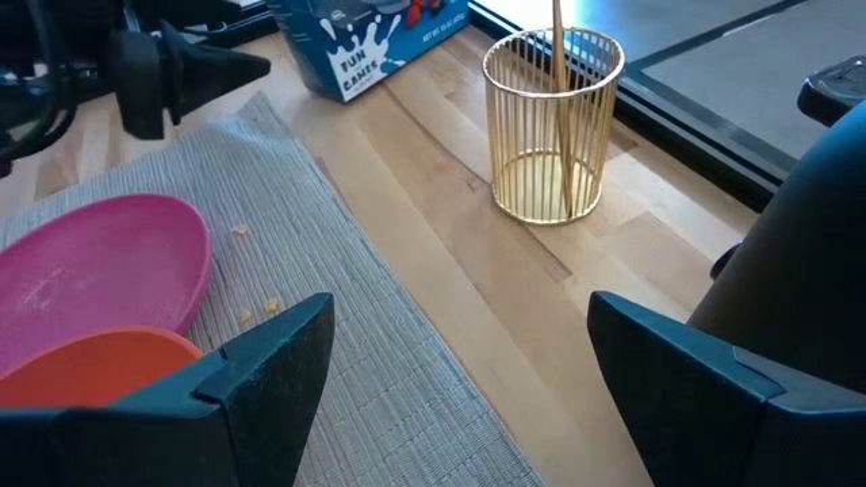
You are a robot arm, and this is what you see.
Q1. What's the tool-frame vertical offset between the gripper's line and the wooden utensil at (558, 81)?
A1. up by 5.3 cm

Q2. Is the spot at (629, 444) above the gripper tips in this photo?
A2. no

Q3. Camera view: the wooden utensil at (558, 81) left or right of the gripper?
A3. right

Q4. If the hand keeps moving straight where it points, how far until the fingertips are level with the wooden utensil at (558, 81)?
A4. approximately 19.7 cm

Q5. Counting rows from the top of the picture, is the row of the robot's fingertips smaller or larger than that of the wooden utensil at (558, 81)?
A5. larger

